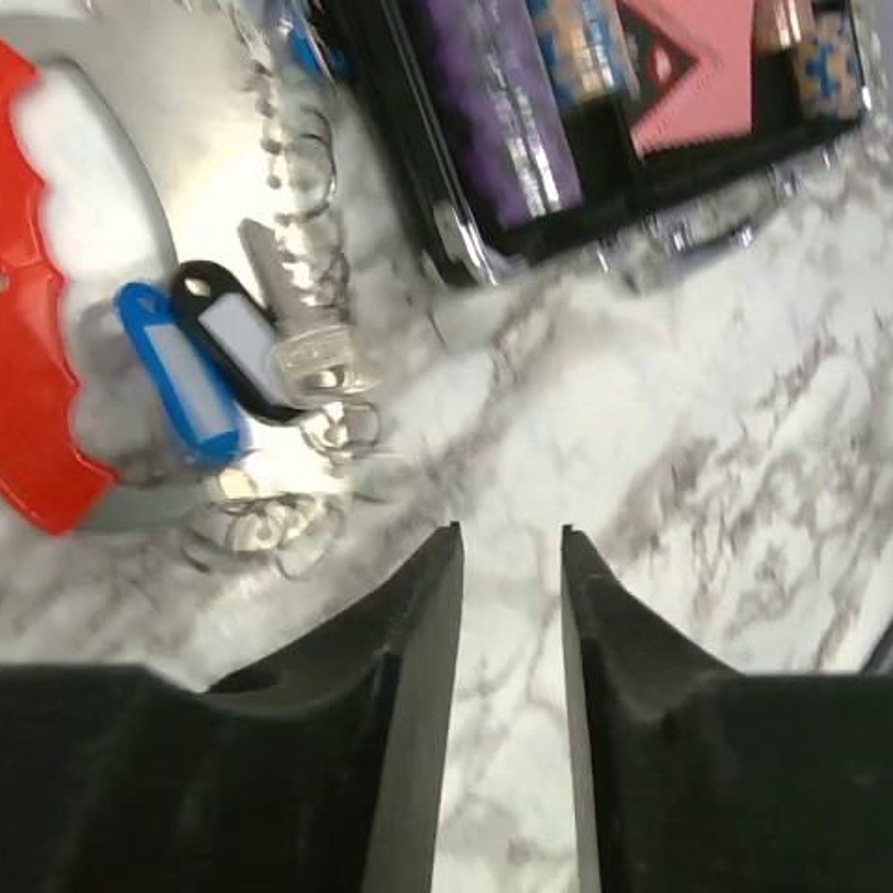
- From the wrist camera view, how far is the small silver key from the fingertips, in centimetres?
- Around 10.1 centimeters, I'd say.
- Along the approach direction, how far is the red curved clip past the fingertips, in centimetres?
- Close to 3.7 centimeters.
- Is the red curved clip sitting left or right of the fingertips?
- left
